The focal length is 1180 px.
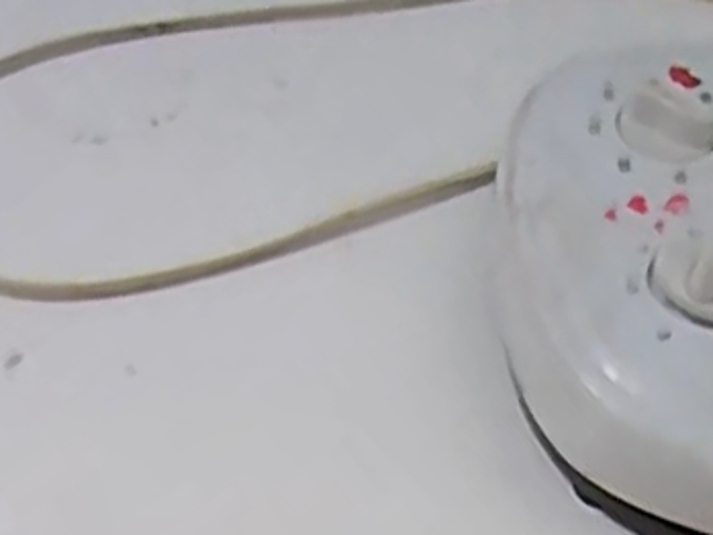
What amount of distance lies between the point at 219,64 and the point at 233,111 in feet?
0.064

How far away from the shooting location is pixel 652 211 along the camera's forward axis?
321 mm

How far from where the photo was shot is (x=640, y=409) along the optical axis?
0.908ft

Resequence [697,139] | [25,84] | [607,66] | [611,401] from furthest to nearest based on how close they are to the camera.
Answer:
[25,84] → [607,66] → [697,139] → [611,401]

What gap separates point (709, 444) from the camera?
10.68 inches

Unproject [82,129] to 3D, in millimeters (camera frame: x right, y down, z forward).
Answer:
(-92, -47, 403)

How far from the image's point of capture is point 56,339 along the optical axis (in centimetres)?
34.0

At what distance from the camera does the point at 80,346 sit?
338 mm

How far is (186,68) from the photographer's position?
426mm

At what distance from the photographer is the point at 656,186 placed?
0.329 metres

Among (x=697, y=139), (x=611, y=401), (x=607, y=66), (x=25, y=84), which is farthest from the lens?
(x=25, y=84)

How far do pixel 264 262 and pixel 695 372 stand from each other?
0.141m

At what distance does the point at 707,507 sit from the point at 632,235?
7.6cm

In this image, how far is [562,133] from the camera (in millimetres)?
344

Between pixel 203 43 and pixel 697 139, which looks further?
pixel 203 43

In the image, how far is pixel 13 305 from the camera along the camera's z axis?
1.143 feet

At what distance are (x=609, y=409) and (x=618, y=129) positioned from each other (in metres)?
0.103

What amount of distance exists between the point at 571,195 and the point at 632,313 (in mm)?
48

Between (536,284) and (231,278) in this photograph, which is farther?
(231,278)

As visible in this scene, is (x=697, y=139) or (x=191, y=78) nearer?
(x=697, y=139)

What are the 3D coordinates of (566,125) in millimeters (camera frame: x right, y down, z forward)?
(63, -42, 347)

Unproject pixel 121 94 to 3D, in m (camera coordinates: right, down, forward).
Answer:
(-0.081, -0.060, 0.411)

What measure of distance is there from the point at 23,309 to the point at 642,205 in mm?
180
